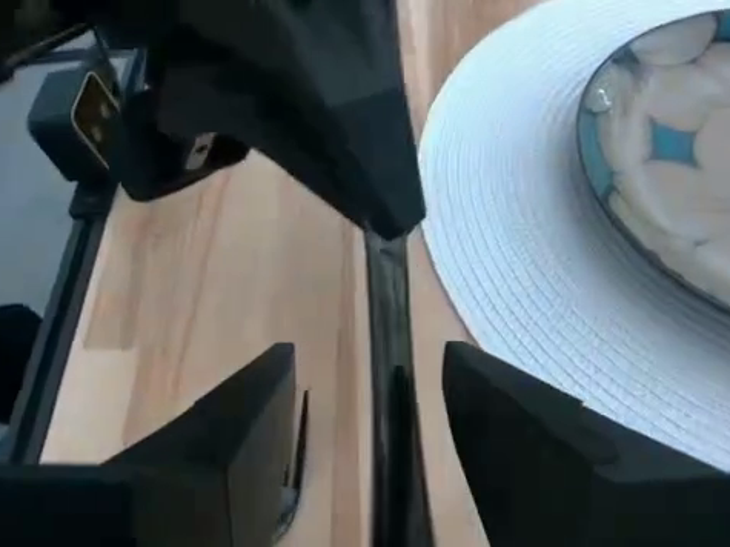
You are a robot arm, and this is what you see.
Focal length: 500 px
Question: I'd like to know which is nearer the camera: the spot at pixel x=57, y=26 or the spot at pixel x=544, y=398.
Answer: The spot at pixel x=544, y=398.

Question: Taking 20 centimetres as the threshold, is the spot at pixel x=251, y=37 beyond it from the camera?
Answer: Nope.

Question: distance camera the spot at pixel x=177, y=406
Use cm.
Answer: 22 centimetres.

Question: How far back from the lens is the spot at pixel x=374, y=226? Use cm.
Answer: 14 centimetres.

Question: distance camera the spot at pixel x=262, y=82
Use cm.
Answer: 14 centimetres.

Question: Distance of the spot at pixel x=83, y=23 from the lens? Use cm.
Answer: 14 centimetres.

